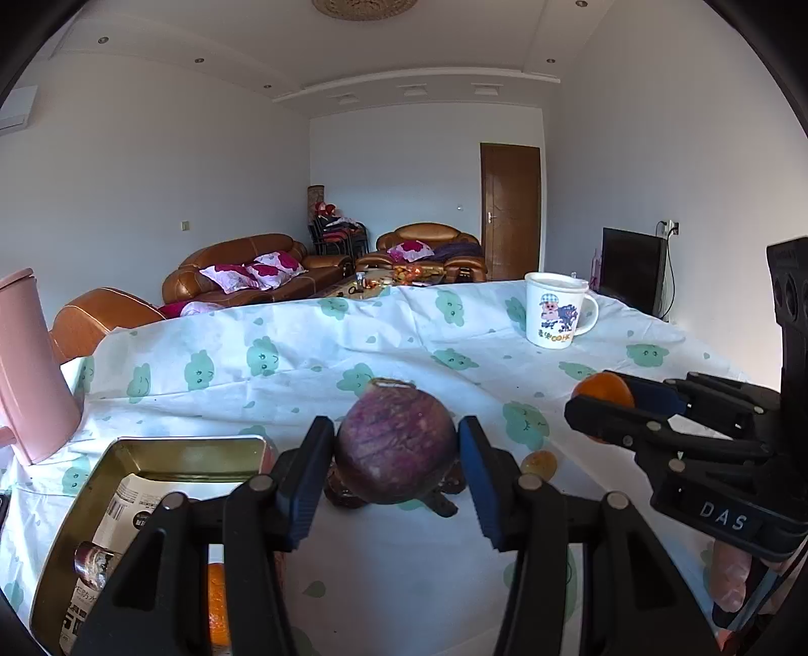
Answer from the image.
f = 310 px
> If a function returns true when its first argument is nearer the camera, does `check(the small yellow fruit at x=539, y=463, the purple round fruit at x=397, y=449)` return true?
no
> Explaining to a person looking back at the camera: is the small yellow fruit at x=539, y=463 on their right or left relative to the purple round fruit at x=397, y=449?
left
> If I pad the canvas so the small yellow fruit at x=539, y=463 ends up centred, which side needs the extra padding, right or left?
right
